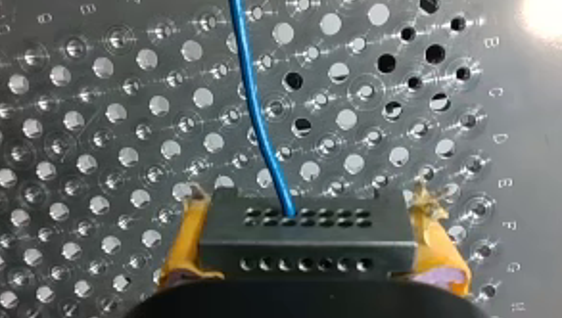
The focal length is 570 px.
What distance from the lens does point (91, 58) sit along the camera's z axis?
0.842 feet

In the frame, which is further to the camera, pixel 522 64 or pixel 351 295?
pixel 522 64

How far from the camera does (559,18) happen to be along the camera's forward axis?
22.9 centimetres

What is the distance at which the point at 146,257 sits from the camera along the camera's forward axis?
276 mm

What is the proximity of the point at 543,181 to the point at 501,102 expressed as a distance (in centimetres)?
4.0

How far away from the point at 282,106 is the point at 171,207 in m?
0.071

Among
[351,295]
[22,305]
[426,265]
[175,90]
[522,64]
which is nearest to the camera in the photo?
[351,295]

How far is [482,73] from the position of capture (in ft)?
0.781

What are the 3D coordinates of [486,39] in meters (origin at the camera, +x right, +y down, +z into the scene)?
(0.084, -0.049, 0.235)

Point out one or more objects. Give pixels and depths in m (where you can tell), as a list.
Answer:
- black connector (300, 246): 0.109 m
- blue cable (250, 73)

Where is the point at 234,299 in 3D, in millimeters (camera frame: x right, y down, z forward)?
(-7, 20, 82)

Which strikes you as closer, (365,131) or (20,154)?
(365,131)

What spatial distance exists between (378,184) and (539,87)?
0.256ft

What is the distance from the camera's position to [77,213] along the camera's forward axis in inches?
10.83

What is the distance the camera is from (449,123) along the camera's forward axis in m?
0.244

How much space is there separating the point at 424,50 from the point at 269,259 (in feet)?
0.512

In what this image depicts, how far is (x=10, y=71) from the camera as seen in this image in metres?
0.263

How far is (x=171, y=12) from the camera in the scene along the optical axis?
0.248 metres
